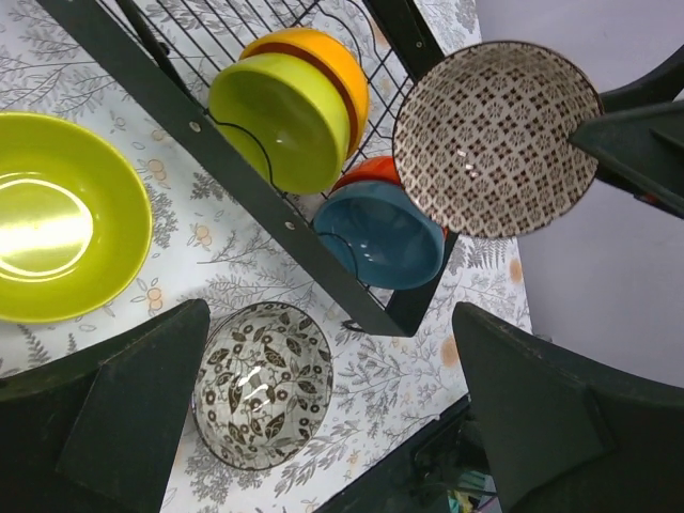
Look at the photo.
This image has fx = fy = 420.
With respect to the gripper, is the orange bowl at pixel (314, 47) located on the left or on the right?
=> left
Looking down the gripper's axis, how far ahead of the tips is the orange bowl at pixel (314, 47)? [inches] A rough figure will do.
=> around 8 inches
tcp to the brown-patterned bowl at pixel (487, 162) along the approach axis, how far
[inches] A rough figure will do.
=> around 5 inches
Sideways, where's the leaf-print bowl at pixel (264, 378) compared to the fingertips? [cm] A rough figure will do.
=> left: 6 centimetres
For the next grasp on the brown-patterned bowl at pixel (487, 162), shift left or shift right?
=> right
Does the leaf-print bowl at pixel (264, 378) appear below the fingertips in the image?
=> yes
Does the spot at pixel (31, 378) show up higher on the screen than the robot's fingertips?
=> no
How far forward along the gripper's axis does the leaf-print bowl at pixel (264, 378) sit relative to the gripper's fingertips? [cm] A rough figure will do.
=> around 6 centimetres
